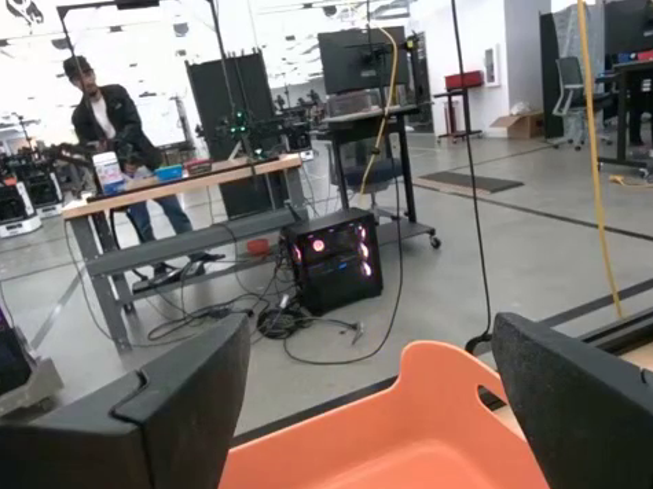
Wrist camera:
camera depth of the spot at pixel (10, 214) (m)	4.209
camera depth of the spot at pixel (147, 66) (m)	3.913
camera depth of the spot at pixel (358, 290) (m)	2.080
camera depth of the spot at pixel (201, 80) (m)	1.967
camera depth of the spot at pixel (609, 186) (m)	3.070
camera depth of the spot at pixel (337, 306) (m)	2.067
